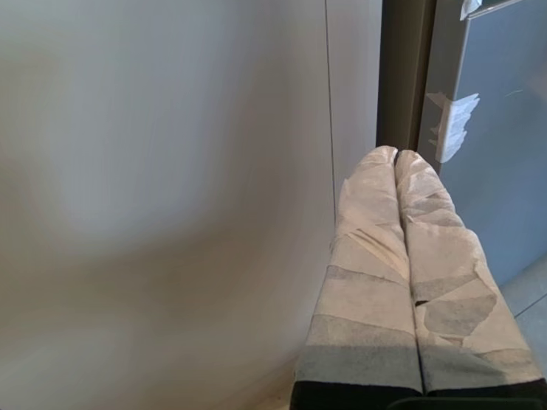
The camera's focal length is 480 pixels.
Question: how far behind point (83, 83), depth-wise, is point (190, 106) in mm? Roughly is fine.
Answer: 56 mm

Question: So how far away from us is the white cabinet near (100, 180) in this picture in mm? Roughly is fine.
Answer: 422 mm

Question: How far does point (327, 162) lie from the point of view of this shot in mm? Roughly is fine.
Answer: 564 mm

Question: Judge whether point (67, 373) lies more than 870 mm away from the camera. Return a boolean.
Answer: false

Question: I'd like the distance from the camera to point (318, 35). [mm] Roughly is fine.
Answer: 437 mm

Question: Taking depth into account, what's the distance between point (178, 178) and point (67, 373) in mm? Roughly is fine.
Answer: 269 mm

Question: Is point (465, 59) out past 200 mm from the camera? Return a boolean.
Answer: true

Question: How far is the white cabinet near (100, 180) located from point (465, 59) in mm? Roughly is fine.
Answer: 345 mm

